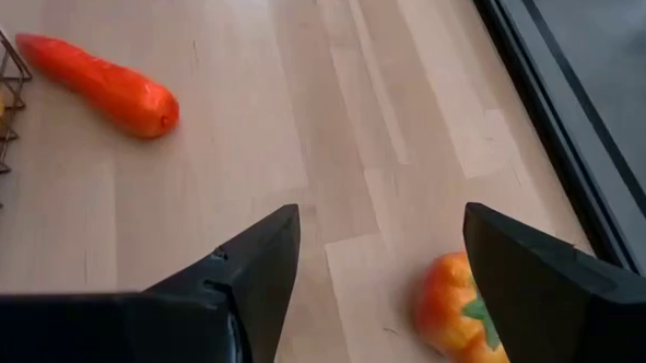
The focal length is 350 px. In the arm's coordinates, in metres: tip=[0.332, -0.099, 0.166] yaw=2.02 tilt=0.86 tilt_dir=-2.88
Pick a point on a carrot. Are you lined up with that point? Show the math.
Carrot: pixel (100, 79)
Spot straight below the gripper: (310, 296)
Offset right in the image ≈ -0.168 m
Offset up in the image ≈ 0.143 m
Image right, in the arm's axes = (cos(yaw), sin(yaw)) = (cos(2.02), sin(2.02)) = (-0.434, 0.901)
Image up, in the arm's axes = (-sin(yaw), cos(yaw)) = (-0.901, -0.434)
Move = offset right × image right + offset up × image up = -0.168 × (-0.434, 0.901) + 0.143 × (-0.901, -0.434) = (-0.056, -0.213) m
Goal = tip + move = (0.332, -0.099) + (-0.056, -0.213) = (0.276, -0.312) m
Length of the move = √((-0.056)² + (-0.213)²) = 0.220 m
Lined up (within 0.02 m)? 0.220 ≥ 0.02, so no
